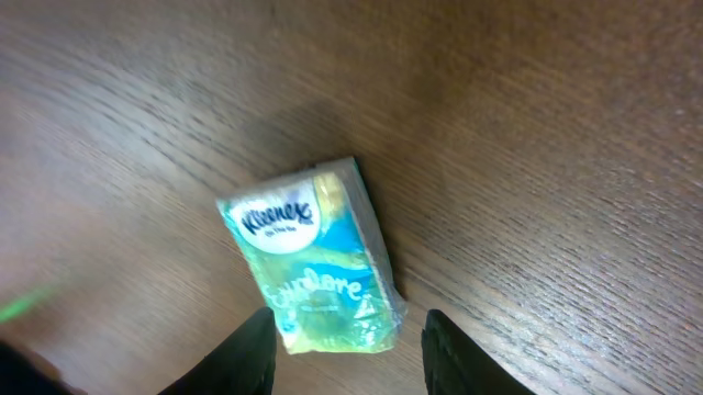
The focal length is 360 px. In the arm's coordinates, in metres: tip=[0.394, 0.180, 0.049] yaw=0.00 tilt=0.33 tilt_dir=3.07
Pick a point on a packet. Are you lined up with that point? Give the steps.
Packet: pixel (301, 223)
Where the gripper would land: (382, 255)
Offset right in the image ≈ -0.027 m
Offset up in the image ≈ 0.012 m
Image right, in the arm's axes = (cos(yaw), sin(yaw)) = (cos(0.00), sin(0.00)) = (1.000, 0.000)
Image up, in the arm's axes = (-sin(yaw), cos(yaw)) = (0.000, 1.000)
Move = offset right · image right + offset up · image up = -0.027 · (1.000, 0.000) + 0.012 · (0.000, 1.000) = (-0.027, 0.012) m
Target = tip + move = (0.394, 0.180) + (-0.027, 0.012) = (0.367, 0.192) m
Distance to move = √((-0.027)² + 0.012²) = 0.030 m
Lined up (within 0.02 m)? 0.030 ≥ 0.02, so no
